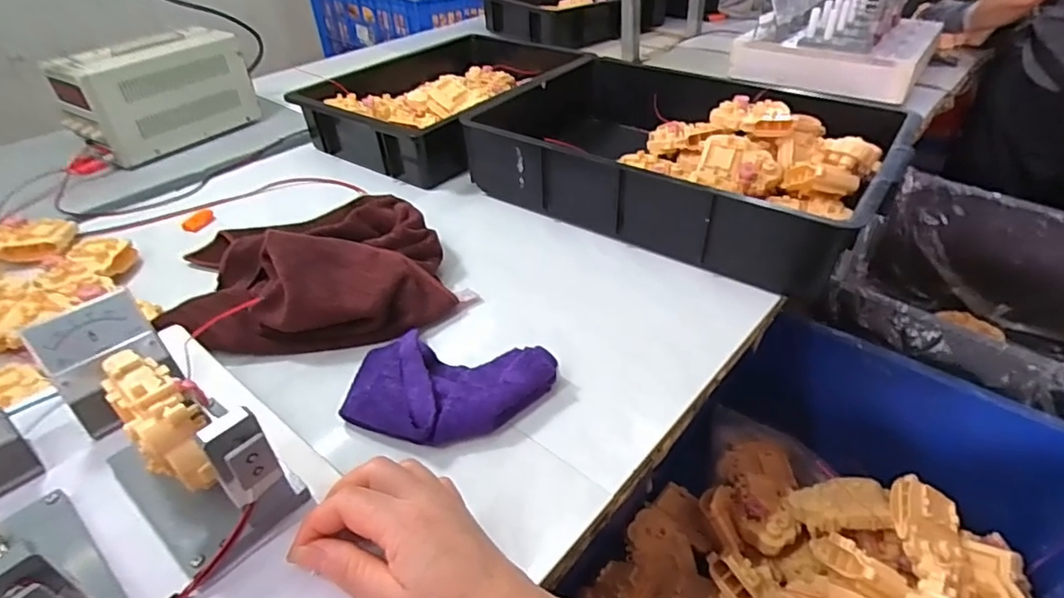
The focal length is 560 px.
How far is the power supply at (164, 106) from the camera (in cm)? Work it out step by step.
Opposite edges: (62, 123), (244, 63)
Actual span ≈ 30.9 cm
Span in pixels = √((244 - 62)² + (123 - 63)²) = 192 px
Depth = focal length · actual span / span in pixels = 560 · 30.9 / 192 = 90.1 cm
